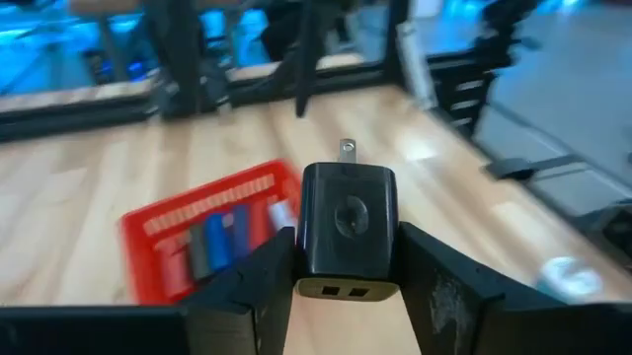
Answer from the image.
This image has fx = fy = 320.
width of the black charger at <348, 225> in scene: 1 in
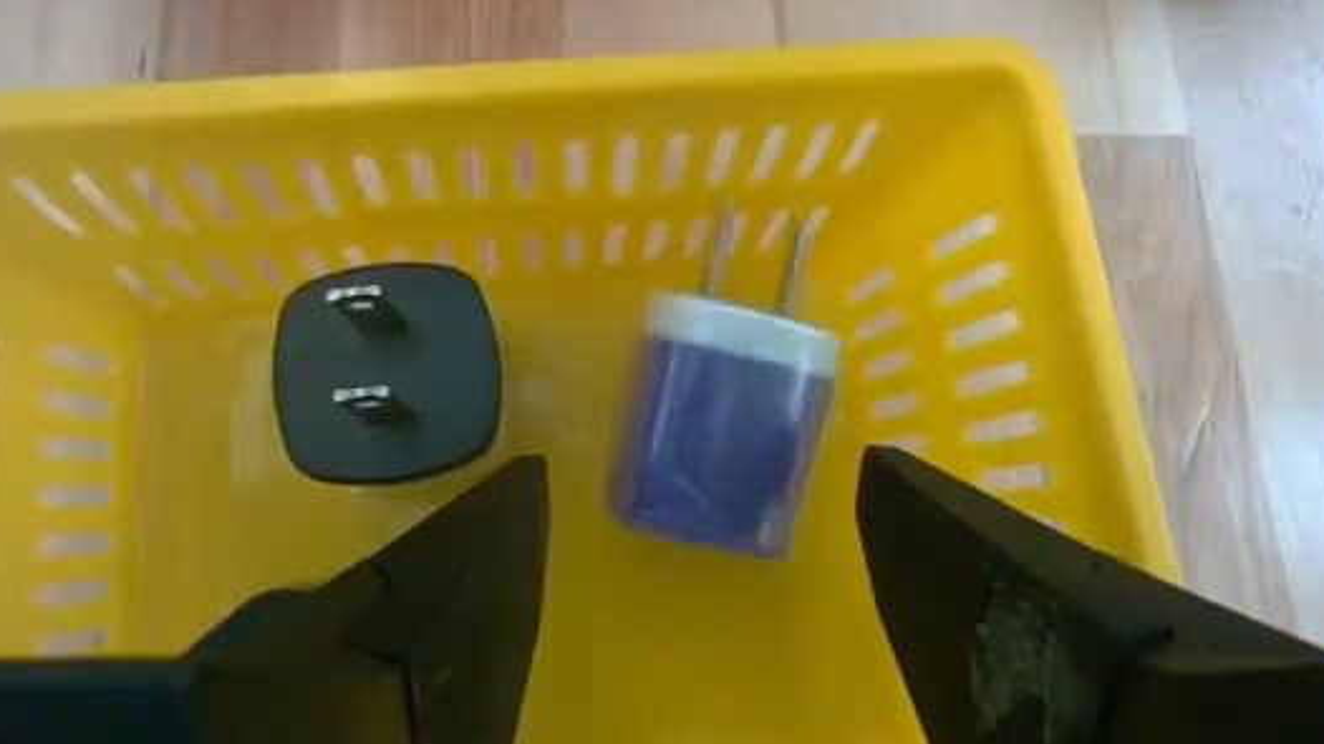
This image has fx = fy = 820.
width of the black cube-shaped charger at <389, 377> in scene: 1 in
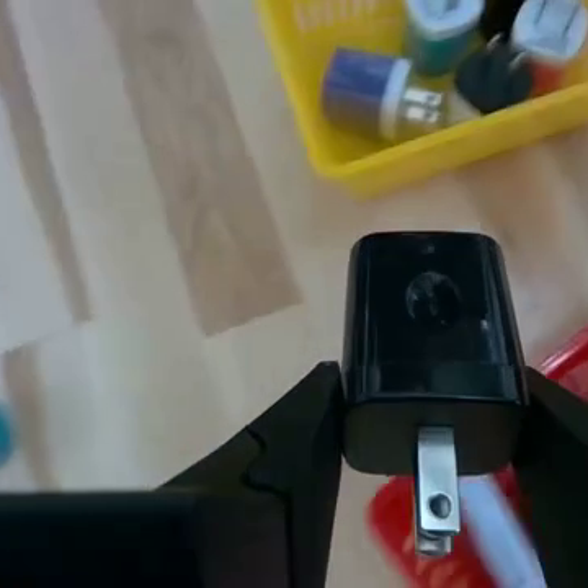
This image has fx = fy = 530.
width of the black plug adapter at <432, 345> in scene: 1 in
